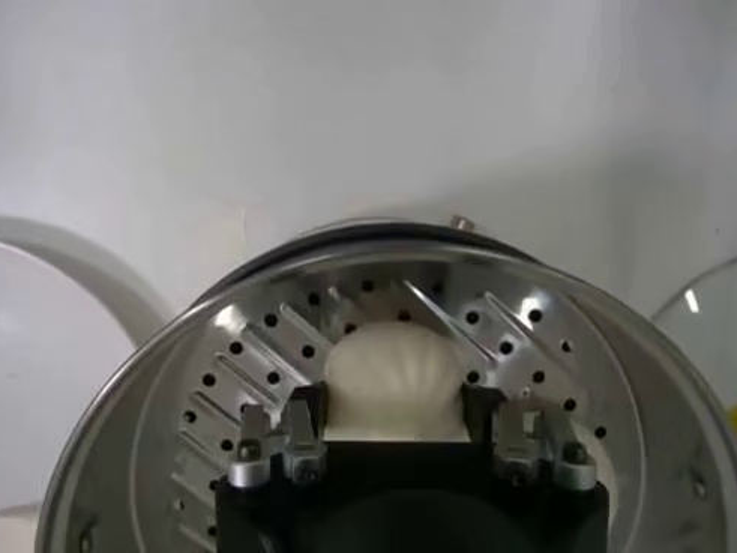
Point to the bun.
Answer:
(392,376)

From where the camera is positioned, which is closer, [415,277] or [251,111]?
[415,277]

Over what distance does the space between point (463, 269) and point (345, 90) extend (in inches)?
7.87

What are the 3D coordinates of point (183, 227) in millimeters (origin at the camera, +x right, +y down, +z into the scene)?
(-142, -38, 384)

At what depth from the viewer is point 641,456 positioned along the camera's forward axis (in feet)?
0.88

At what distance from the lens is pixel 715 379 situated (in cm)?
44.4

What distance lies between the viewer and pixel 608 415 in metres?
0.27

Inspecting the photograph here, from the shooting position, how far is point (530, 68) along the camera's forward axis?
389 mm

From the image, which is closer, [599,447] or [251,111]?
[599,447]

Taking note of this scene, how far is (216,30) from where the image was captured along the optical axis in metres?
0.37

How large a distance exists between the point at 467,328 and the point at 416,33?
0.24 metres

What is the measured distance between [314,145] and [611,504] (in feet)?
1.01

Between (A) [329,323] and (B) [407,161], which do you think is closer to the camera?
(A) [329,323]

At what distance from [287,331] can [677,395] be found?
0.18m

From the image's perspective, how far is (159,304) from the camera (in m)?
0.39

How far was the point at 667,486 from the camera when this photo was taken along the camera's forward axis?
0.830 ft

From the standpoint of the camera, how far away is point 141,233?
382 mm

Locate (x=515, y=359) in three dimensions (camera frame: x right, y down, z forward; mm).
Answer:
(77, 44, 261)
